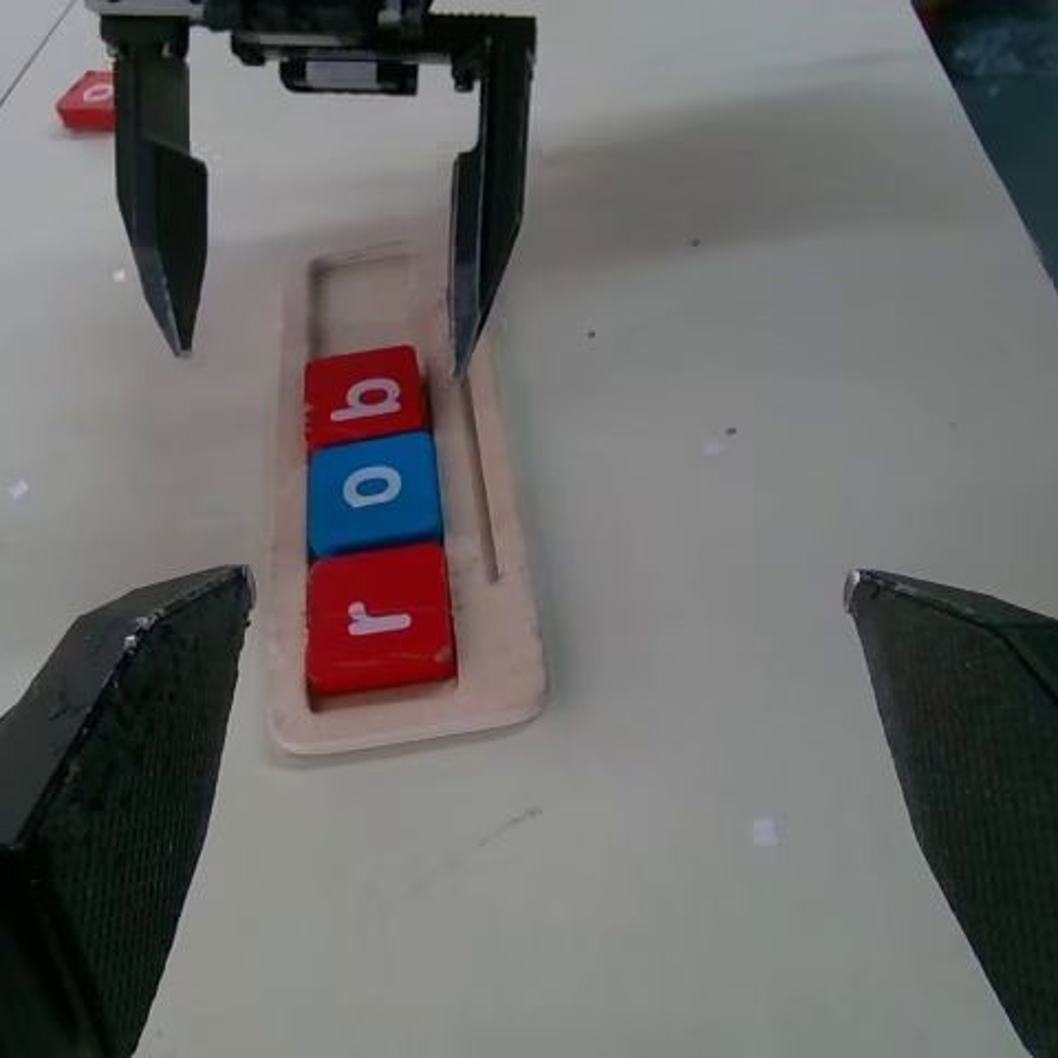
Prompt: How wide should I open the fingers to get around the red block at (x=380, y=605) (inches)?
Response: 1.2 inches

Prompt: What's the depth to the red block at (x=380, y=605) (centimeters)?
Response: 18.1 centimeters

